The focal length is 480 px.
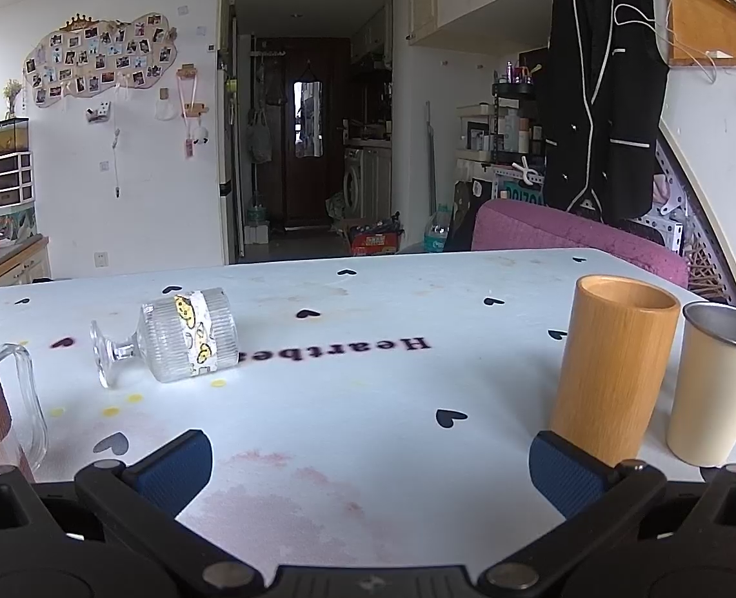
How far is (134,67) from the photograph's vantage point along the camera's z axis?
2.198 m

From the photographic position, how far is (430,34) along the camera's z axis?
2115 mm

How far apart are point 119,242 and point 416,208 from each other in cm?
174.4

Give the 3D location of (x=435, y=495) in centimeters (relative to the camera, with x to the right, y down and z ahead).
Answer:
(4.1, 11.9, 27.4)

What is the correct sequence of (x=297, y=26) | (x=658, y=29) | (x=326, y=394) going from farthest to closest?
(x=297, y=26)
(x=658, y=29)
(x=326, y=394)

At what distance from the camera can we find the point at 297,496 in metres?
0.273

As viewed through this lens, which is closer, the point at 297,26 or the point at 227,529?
the point at 227,529

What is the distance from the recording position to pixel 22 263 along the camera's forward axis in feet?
6.579

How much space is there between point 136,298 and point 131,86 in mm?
2225

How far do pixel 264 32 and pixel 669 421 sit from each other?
4468mm

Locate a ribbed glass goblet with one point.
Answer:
(179,339)

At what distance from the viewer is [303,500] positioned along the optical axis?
0.268m

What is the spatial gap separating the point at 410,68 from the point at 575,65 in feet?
5.241

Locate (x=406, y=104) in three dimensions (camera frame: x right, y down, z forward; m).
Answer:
(0.215, -1.111, 2.589)

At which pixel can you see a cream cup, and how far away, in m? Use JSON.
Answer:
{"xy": [717, 381], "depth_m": 0.251}

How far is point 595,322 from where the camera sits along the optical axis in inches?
10.17

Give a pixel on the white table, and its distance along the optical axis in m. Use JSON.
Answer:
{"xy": [346, 388], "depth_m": 0.399}

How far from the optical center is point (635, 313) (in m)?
0.240

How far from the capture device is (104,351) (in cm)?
36.9

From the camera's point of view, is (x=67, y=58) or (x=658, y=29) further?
(x=67, y=58)

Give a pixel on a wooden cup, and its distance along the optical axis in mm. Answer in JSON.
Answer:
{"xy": [611, 365], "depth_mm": 255}
